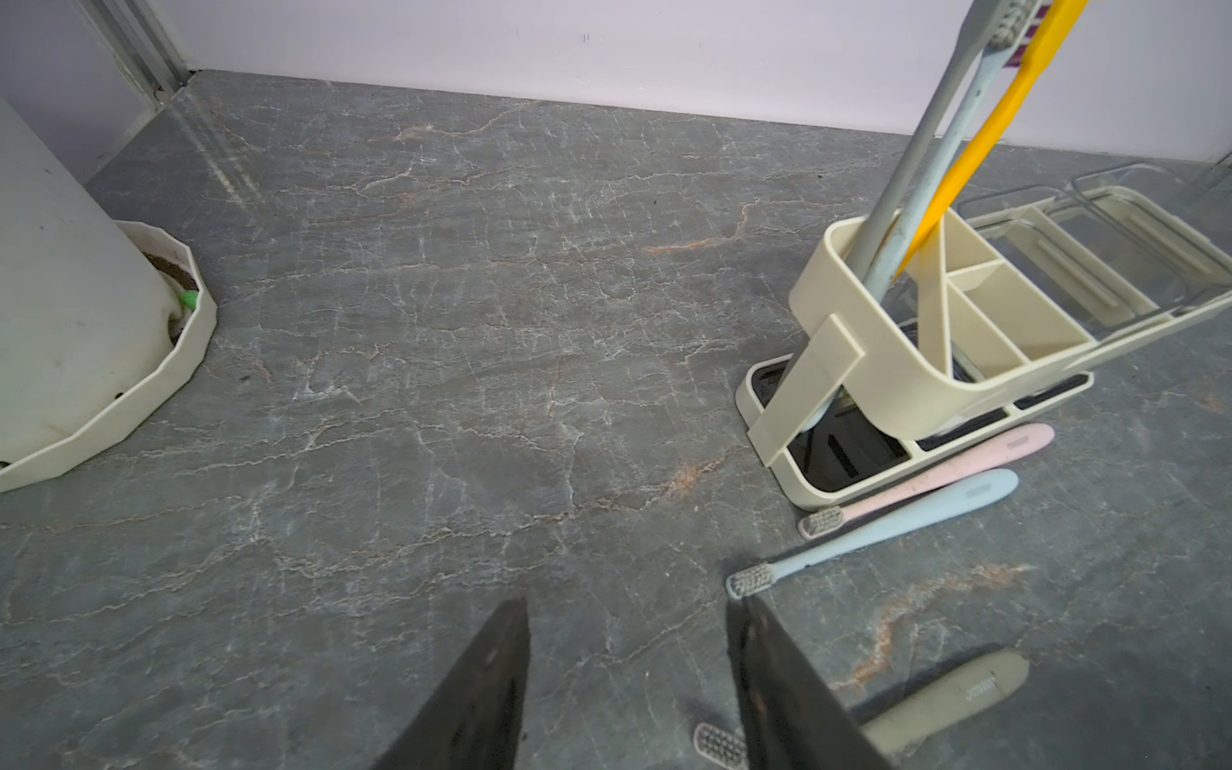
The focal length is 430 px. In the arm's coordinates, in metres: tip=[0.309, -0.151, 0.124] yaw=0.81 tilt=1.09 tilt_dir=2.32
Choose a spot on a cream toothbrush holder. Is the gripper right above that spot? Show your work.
Cream toothbrush holder: at (887, 373)
Where the gripper would land: (591, 665)
Error right in the image ≈ 0.097 m
Error up in the image ≈ 0.077 m
Image right, in the arm's axes = (cos(yaw), sin(yaw)) = (cos(0.81), sin(0.81)) = (0.689, 0.724)
Image up, in the arm's axes = (-sin(yaw), cos(yaw)) = (-0.724, 0.689)
Move = error right * image right + error up * image up = 0.097 * (0.689, 0.724) + 0.077 * (-0.724, 0.689) = (0.011, 0.123) m
New position = tip + move = (0.309, -0.151) + (0.011, 0.123) = (0.320, -0.028) m
Length of the move = sqrt(0.011^2 + 0.123^2) = 0.123 m
Lined up (within 0.02 m)? 0.123 >= 0.02, so no
